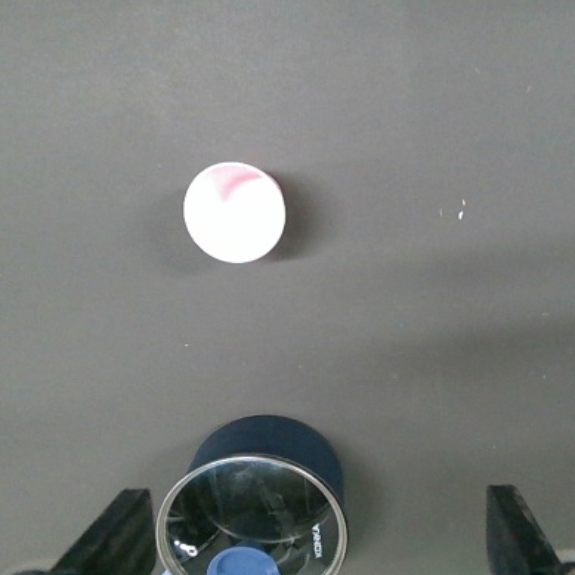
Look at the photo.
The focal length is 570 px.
Compared with the small dark-blue pot seen at (268, 487), is the gripper farther left? Format: JSON
Answer:
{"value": false}
For the pink cup to come in line with the fixed gripper, does it have to move right? Format: JSON
Answer:
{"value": true}
Would the fingertips stop short of being level with the pink cup if the gripper moved 50 cm the way it points? Format: JSON
Answer:
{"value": false}
